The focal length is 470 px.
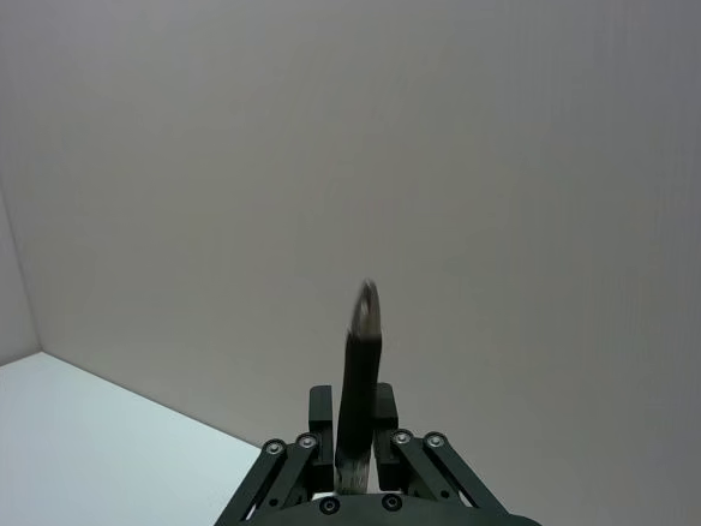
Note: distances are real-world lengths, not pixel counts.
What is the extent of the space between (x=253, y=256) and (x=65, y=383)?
38.4cm

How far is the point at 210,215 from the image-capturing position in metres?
0.43

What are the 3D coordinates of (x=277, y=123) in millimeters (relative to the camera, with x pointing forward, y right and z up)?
(352, -54, 105)

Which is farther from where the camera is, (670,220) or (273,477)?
(670,220)

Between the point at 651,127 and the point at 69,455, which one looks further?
the point at 69,455

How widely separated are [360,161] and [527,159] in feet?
0.36

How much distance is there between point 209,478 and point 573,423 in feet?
1.04

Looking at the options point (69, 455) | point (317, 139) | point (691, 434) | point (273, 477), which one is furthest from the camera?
point (69, 455)

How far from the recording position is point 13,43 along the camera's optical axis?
55.0cm

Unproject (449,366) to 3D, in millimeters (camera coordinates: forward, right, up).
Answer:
(326, 68, -71)

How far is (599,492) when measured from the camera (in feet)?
0.95

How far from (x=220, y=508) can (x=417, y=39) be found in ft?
1.28

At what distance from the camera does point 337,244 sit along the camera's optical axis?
1.155 feet

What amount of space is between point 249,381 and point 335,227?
0.657 ft

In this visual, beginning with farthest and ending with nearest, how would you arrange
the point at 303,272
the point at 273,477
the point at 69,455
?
the point at 69,455, the point at 303,272, the point at 273,477

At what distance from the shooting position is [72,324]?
67.0 cm

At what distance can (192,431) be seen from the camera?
49.8cm

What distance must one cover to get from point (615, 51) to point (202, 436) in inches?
18.77

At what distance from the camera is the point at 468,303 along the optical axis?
0.30 metres

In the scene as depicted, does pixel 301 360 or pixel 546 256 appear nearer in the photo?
pixel 546 256

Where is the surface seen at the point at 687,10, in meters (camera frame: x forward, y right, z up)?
(0.205, 0.146, 0.109)

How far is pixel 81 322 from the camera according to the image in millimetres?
652

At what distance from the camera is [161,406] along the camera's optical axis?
1.791ft
